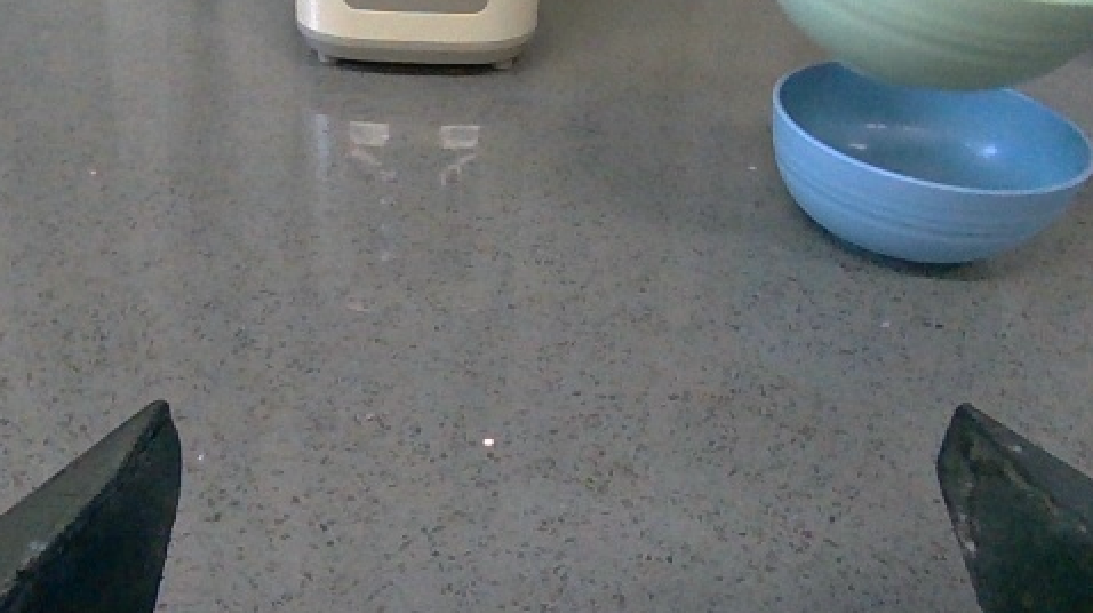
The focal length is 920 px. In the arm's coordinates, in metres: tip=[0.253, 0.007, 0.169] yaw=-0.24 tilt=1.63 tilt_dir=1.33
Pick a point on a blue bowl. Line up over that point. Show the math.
Blue bowl: at (911, 145)
Where the gripper would land: below the image
Offset right in the image: about 0.221 m
Offset up in the image: about 0.353 m
Image right, in the arm's axes = (cos(yaw), sin(yaw)) = (cos(-0.24), sin(-0.24)) = (0.971, -0.238)
Image up, in the arm's axes = (-sin(yaw), cos(yaw)) = (0.238, 0.971)
Move = offset right * image right + offset up * image up = 0.221 * (0.971, -0.238) + 0.353 * (0.238, 0.971) = (0.299, 0.290) m
Goal = tip + move = (0.253, 0.007) + (0.299, 0.290) = (0.552, 0.297) m
Distance to move = sqrt(0.299^2 + 0.290^2) = 0.417 m
Lined up already (within 0.02 m)? 0.417 >= 0.02, so no
